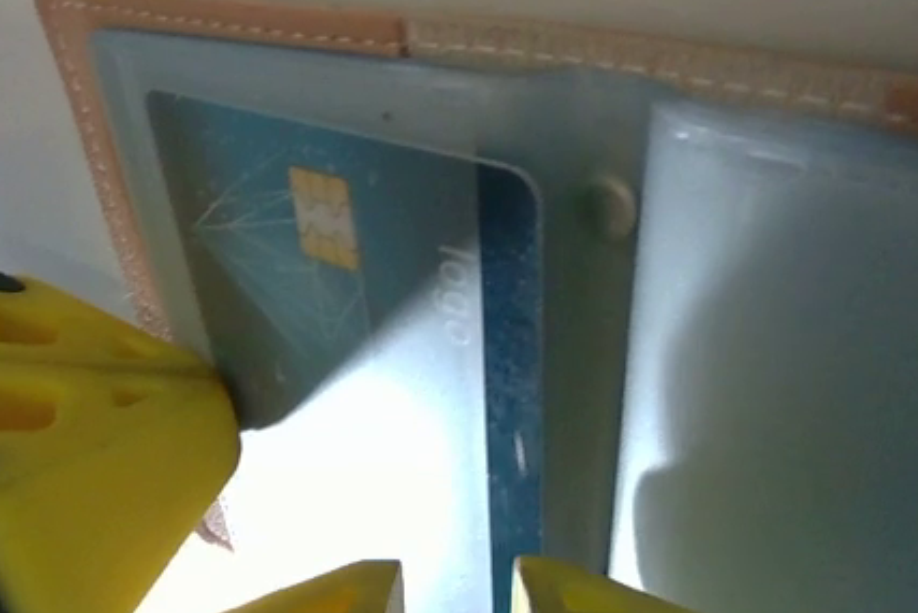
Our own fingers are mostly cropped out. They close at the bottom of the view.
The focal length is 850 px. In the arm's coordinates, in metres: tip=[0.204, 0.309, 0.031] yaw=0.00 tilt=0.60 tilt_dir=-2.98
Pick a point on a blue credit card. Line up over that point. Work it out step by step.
Blue credit card: at (357, 261)
Where the gripper would land: (511, 537)
Gap right in the image ~ -0.020 m
Gap up in the image ~ 0.032 m
Image right, in the arm's axes = (cos(yaw), sin(yaw)) = (cos(0.00), sin(0.00)) = (1.000, 0.000)
Image up, in the arm's axes = (-sin(yaw), cos(yaw)) = (0.000, 1.000)
Move = gap right * image right + gap up * image up = -0.020 * (1.000, 0.000) + 0.032 * (0.000, 1.000) = (-0.020, 0.032) m
Target = tip + move = (0.204, 0.309) + (-0.020, 0.032) = (0.184, 0.341) m
Length of the move = sqrt((-0.020)**2 + 0.032**2) = 0.038 m
Lined up to begin with (within 0.02 m)? 0.038 >= 0.02, so no
